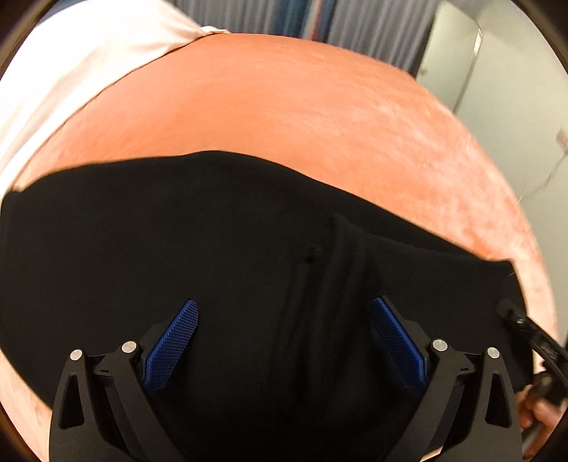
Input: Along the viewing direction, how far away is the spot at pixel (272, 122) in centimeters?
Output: 27.4 cm
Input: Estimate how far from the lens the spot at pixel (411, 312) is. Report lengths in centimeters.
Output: 14.7 cm
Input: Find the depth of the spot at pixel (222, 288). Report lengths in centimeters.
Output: 13.6 cm
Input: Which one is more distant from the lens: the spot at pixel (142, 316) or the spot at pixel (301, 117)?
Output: The spot at pixel (301, 117)
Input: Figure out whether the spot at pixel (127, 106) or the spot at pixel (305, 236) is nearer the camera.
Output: The spot at pixel (305, 236)
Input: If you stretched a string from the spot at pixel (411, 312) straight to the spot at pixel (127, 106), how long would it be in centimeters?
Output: 51.4 cm
